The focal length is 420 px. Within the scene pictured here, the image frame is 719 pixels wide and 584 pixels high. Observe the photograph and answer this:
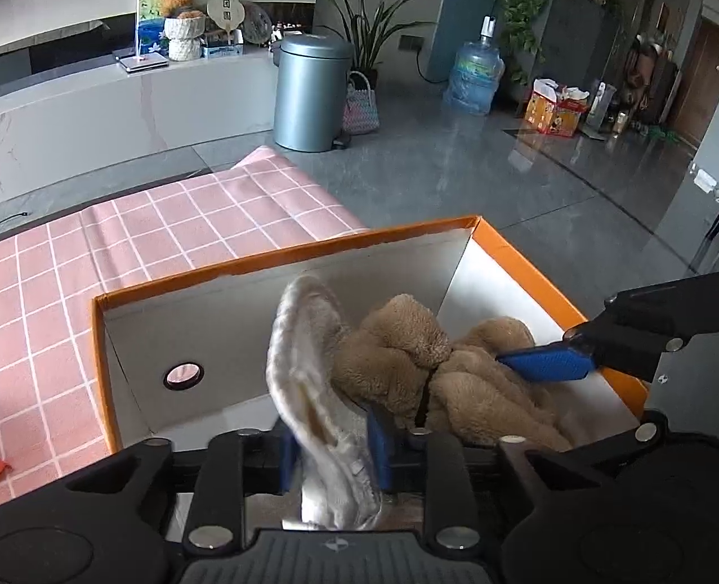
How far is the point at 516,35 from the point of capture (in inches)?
79.87

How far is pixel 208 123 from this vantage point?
135.1 centimetres

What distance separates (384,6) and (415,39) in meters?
0.379

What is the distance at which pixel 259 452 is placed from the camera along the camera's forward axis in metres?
0.100

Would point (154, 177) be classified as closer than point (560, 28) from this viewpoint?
Yes

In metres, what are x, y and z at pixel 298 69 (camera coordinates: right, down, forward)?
(-0.191, -0.733, 1.235)

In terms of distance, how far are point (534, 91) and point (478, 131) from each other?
68.1 centimetres

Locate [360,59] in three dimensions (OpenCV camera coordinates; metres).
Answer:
(0.014, -0.991, 1.597)

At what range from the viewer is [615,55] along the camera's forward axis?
268.3 centimetres

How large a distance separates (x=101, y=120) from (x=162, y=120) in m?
0.219

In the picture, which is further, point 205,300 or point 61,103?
point 61,103

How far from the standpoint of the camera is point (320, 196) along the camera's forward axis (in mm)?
446

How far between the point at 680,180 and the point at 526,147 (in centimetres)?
190.6

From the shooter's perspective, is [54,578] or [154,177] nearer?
[54,578]

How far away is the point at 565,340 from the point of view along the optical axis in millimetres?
167

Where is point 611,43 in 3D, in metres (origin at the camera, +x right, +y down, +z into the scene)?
(1.985, -1.964, 2.415)

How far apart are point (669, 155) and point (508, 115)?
2.386m

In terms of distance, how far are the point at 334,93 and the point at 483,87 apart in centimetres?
117.8

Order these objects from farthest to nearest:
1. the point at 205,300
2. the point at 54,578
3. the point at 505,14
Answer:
the point at 505,14, the point at 205,300, the point at 54,578

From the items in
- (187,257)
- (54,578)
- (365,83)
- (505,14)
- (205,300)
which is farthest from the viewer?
(505,14)

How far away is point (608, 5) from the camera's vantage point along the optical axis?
2106 millimetres

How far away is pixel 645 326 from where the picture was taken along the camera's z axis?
139 mm

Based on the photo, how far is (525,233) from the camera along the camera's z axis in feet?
4.296
